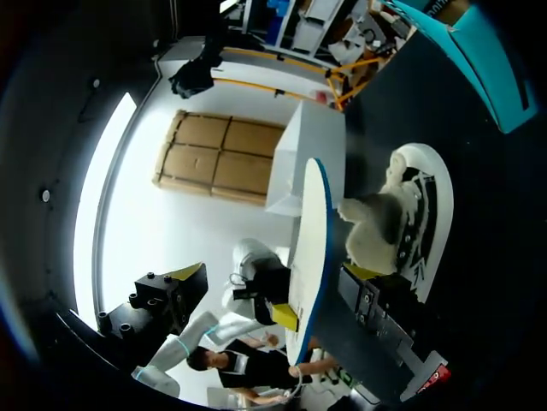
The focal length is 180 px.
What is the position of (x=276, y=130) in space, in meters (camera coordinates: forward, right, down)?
(1.653, 0.022, -0.703)

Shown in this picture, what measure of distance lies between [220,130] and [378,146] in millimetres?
1559

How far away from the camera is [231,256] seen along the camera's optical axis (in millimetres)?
1501

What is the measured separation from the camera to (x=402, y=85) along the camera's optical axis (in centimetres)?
23.6

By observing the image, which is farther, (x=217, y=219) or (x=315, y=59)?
(x=315, y=59)

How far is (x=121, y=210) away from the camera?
133.5cm

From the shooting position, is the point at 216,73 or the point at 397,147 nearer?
the point at 397,147

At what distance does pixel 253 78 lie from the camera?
1.79 metres

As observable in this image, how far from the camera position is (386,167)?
11.55 inches

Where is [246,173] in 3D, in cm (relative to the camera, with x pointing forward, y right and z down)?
(153.4, -23.7, -25.9)

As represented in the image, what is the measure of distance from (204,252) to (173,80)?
154.9 centimetres

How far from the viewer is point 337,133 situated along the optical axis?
0.46 meters

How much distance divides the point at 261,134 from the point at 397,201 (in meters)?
1.61

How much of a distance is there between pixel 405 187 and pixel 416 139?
13.6 cm

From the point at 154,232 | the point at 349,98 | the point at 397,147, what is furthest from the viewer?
the point at 349,98

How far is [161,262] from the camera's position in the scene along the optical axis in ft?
4.43

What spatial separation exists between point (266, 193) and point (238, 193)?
236mm

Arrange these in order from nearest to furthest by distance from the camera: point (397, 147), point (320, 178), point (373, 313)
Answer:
point (373, 313)
point (320, 178)
point (397, 147)

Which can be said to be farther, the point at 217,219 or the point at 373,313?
the point at 217,219

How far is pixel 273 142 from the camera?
1.62 m

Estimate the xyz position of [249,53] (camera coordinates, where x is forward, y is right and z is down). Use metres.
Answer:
(1.461, -0.272, -1.632)

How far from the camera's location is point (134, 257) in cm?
129.0

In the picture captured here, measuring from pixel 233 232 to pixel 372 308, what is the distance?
1538 mm
